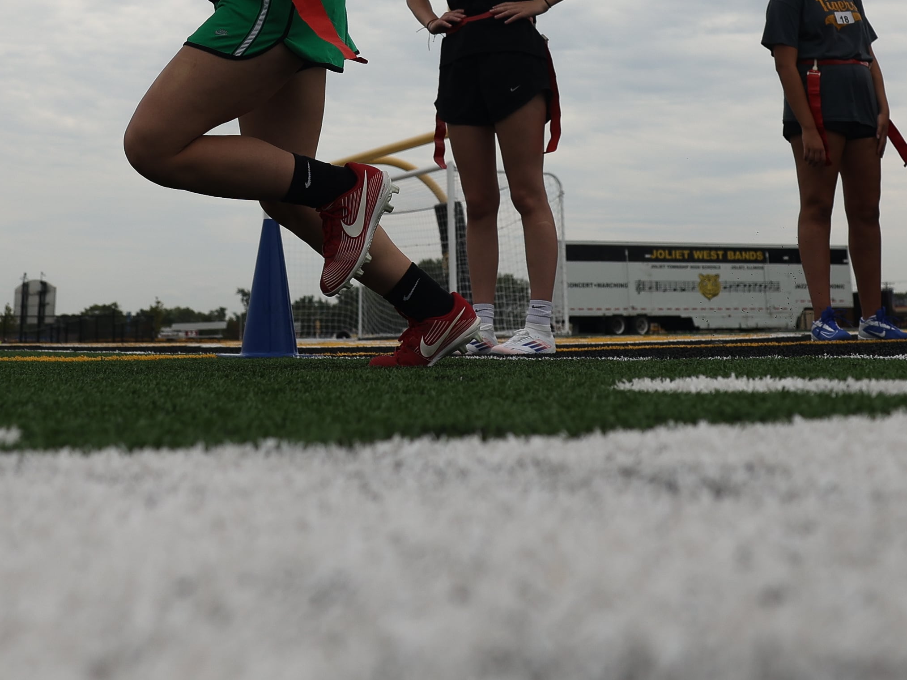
**For this image, determine the depth of the red and white cleat seen at <353, 226>. Use feet. Return JSON.**
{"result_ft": 11.0}

**How far off is the spot at pixel <196, 163> from whoever took this picture (feet)? Return JSON.**
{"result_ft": 10.7}

**i need the depth for the spot at pixel <168, 148>
Use feet. Return JSON.**
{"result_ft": 10.6}

**Compute the depth of the spot at pixel <275, 6> in camera coordinates. Use feet. Return JSON.**
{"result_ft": 10.8}

